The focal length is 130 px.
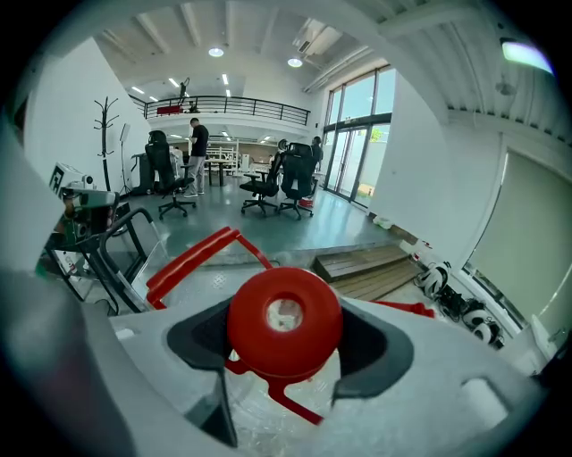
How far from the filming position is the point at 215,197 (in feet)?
8.79

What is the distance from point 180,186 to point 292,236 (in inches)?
68.93

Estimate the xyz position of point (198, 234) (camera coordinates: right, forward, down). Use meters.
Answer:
(-1.030, 1.434, 0.017)

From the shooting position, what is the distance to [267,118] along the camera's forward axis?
472.6 centimetres

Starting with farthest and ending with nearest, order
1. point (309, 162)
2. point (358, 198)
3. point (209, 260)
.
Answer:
point (358, 198), point (309, 162), point (209, 260)

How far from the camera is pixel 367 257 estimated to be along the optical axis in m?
1.65

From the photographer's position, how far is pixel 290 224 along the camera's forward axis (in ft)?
6.51

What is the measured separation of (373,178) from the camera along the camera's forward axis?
10.322 feet

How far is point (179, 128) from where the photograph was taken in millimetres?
4237

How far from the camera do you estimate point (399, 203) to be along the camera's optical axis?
7.414 feet

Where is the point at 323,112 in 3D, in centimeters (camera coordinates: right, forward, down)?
(150.6, 439.5, -499.0)

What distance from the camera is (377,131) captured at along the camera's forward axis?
271.8 centimetres

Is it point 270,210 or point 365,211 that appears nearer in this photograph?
point 270,210

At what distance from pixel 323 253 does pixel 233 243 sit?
3.405 ft

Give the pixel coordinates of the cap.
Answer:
[284, 322]

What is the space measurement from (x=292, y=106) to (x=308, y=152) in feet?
19.16

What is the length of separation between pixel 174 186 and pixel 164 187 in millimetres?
138

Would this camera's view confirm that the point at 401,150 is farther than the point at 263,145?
No
